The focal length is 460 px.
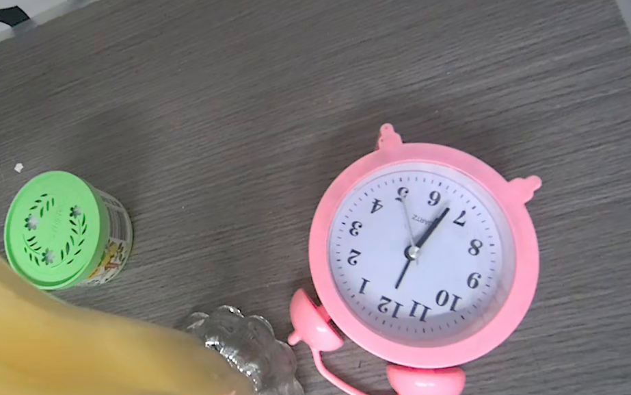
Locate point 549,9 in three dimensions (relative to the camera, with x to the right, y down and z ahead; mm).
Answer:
(130, -102, 312)

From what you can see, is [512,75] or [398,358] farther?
[512,75]

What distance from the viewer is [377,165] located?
25.8cm

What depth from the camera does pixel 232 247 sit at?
0.961ft

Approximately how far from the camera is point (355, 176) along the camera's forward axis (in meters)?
0.258

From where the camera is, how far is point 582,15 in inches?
12.20

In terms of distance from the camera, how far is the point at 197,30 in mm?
324

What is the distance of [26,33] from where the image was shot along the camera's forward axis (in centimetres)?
33.3

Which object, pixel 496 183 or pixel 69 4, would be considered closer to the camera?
pixel 496 183

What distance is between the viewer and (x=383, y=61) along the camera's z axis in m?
0.311

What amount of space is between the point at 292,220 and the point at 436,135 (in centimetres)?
9.7

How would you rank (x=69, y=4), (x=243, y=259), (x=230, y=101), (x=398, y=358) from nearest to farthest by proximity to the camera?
(x=398, y=358)
(x=243, y=259)
(x=230, y=101)
(x=69, y=4)

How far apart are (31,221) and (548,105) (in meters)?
0.308

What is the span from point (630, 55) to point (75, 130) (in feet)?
1.138

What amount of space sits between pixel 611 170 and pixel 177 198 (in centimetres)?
24.7

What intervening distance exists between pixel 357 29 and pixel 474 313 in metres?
0.176

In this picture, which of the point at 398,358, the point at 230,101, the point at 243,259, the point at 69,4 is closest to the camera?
the point at 398,358

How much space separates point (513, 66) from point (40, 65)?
33.0 cm

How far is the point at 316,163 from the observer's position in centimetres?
30.0

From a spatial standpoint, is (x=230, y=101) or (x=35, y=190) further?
(x=230, y=101)

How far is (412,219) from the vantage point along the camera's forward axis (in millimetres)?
262

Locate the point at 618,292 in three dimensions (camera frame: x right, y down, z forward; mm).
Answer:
(149, 46, 281)

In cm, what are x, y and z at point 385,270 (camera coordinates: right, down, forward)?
(3.3, 3.7, 26.0)
